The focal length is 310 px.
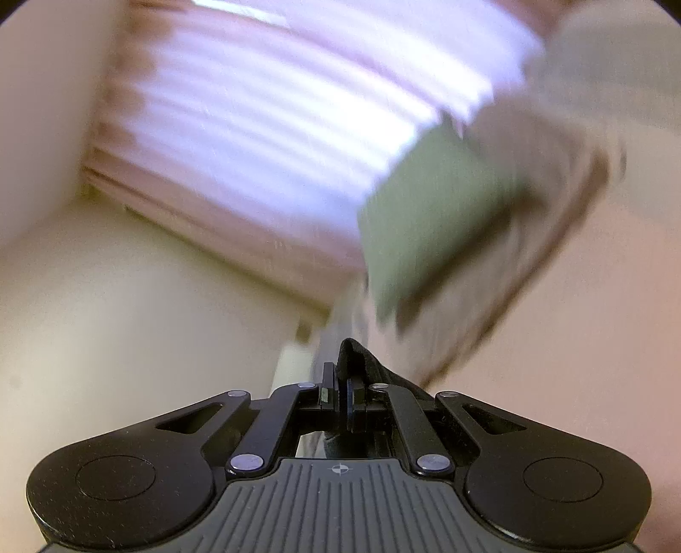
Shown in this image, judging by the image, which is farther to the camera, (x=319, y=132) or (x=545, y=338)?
(x=319, y=132)

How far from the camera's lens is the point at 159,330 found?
1.529 meters

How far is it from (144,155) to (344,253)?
4.515 feet

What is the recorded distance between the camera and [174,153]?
1.499 meters

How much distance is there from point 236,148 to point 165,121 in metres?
0.481

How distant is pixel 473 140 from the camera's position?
62.2cm

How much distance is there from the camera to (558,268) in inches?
18.24

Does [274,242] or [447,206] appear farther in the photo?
[274,242]

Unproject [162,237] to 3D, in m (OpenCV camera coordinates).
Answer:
(-1.113, -0.371, 1.798)

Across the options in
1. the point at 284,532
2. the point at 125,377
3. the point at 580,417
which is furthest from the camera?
the point at 125,377

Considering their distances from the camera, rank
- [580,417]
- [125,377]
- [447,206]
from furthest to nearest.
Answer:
1. [125,377]
2. [447,206]
3. [580,417]

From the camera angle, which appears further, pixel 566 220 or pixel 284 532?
pixel 566 220

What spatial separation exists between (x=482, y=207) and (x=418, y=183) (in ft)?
0.522

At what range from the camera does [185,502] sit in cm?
4.2

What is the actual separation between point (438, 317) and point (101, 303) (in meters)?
1.751

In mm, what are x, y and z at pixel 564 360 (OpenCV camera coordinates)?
(354, 102, 380)

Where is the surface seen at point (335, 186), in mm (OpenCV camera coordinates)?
(8, -575, 1617)

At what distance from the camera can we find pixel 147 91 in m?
1.261

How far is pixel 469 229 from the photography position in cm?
56.6

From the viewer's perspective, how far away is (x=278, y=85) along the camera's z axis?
130.5cm

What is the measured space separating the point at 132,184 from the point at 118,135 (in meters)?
0.344

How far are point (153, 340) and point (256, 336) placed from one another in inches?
23.46

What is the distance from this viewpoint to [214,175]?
158.6 cm
